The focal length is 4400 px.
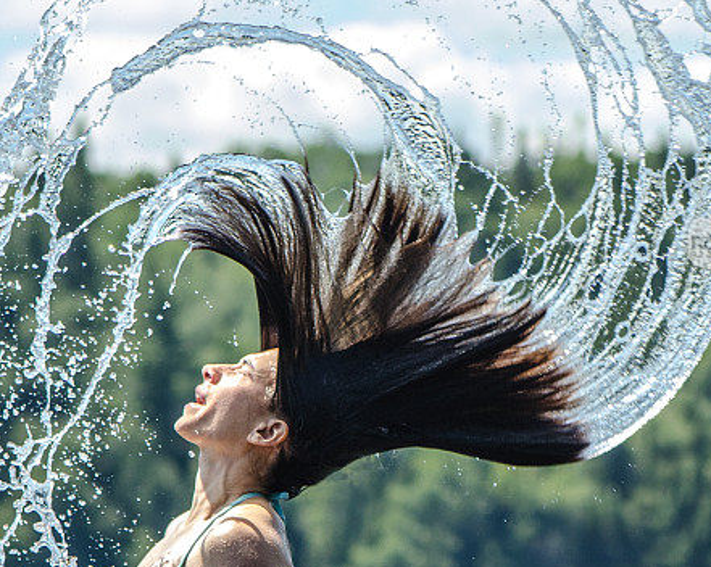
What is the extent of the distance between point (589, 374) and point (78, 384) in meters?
70.5

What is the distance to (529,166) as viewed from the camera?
70.6 m

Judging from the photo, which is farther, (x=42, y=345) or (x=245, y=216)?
(x=42, y=345)

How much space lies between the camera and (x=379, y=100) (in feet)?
34.2

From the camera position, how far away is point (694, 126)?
10403 millimetres

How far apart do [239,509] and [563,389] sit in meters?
1.36

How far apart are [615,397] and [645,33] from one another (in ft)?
4.62

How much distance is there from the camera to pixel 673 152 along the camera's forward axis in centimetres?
1040

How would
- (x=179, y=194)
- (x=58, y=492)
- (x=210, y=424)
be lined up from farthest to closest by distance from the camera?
(x=58, y=492), (x=179, y=194), (x=210, y=424)

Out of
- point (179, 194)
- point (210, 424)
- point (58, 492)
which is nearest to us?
point (210, 424)

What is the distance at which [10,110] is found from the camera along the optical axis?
1021cm

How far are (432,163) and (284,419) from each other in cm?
225

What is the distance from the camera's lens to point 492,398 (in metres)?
8.84

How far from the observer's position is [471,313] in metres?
8.76

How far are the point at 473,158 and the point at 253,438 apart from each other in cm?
422

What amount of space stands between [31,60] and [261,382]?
2.14 m

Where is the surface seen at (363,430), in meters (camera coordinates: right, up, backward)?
(0.02, -0.28, -8.49)

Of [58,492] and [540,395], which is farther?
[58,492]

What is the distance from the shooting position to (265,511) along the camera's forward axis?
7.84m

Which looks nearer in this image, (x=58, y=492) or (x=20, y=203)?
(x=20, y=203)

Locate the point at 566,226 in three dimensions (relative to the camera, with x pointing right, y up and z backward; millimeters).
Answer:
(527, 143, -10987)

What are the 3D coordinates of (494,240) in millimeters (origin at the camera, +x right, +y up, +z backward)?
(327, 101, -10364)

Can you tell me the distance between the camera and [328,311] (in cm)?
863
